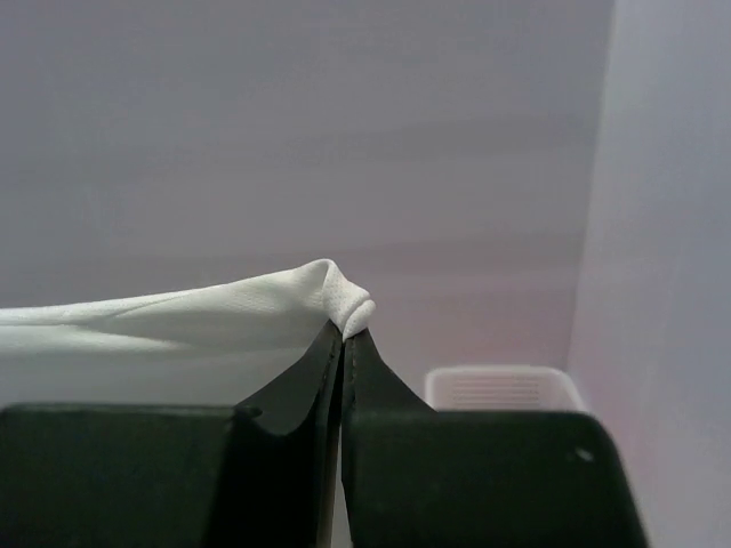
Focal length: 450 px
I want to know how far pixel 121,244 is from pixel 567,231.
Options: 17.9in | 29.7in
29.7in

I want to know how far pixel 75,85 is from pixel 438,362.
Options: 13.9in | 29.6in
29.6in

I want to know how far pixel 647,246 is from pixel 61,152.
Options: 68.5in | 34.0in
34.0in

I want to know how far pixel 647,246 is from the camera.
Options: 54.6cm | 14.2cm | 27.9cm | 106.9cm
54.6cm

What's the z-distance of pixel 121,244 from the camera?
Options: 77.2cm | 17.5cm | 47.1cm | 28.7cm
77.2cm

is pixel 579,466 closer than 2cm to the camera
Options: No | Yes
No

